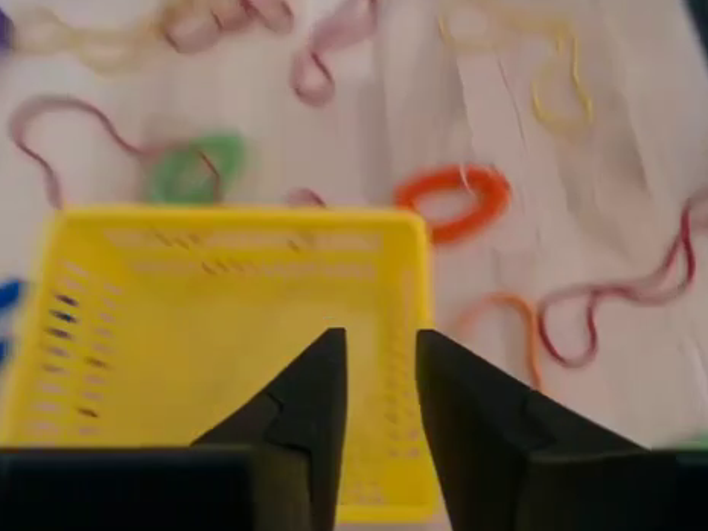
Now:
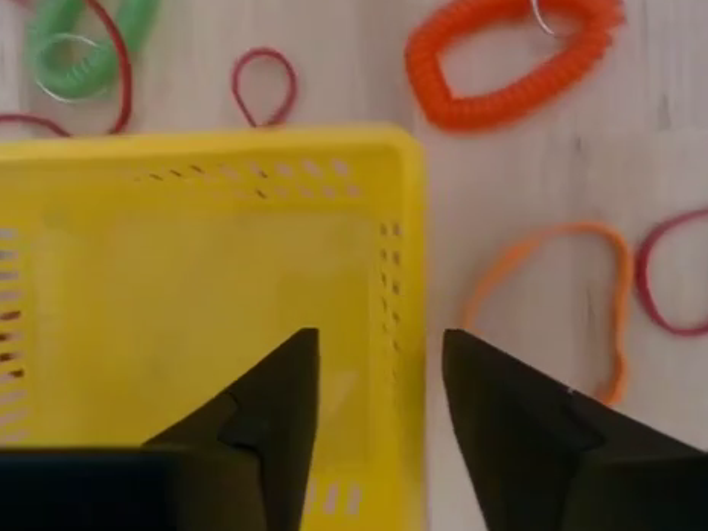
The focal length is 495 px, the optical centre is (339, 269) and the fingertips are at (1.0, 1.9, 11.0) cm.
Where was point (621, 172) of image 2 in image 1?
[522, 269]
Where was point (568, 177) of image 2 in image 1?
[492, 271]
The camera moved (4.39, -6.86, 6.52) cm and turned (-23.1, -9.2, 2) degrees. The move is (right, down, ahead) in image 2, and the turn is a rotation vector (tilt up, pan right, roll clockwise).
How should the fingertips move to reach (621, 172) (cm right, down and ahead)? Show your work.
In image 1: (522, 269)
Lens distortion: small
Without the rotation = (522, 269) rotated by (23.1, 9.2, -2) degrees = (639, 39)
Shift in y = 39 − 172 = -133 px
Pixels from centre = 39 − 269 = -230 px
Depth = (focal length × move down − pixels from centre × move ahead) / shift = (495 × (-6.86) − (-230) × 6.52) / (-133) = (-3395.7 − (-1499.6)) / (-133) = -1896.1 / (-133) = 14.3 cm
Right of the camera ≈ 8.3 cm
Down from the camera ≈ -2.8 cm
From the fingertips = (right, down, depth) − fingertips = (8.3, -2.8, 14.3) − (1.0, 1.9, 11.0) = (7.3, -4.7, 3.3) cm
Between the fingers? no
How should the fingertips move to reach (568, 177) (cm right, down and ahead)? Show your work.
In image 1: (492, 271)
Lens distortion: small
Without the rotation = (492, 271) rotated by (23.1, 9.2, -2) degrees = (601, 44)
Shift in y = 44 − 177 = -133 px
Pixels from centre = 44 − 269 = -225 px
Depth = (focal length × move down − pixels from centre × move ahead) / shift = (495 × (-6.86) − (-225) × 6.52) / (-133) = (-3395.7 − (-1467)) / (-133) = -1928.7 / (-133) = 14.5 cm
Right of the camera = (x − centre x) × depth / focal length = (568 − 339) × 14.5 / 495 = 6.7 cm
Down from the camera = (y − centre y) × depth / focal length = (177 − 269) × 14.5 / 495 = -2.7 cm
From the fingertips = (right, down, depth) − fingertips = (6.7, -2.7, 14.5) − (1.0, 1.9, 11.0) = (5.7, -4.6, 3.5) cm
Between the fingers? no
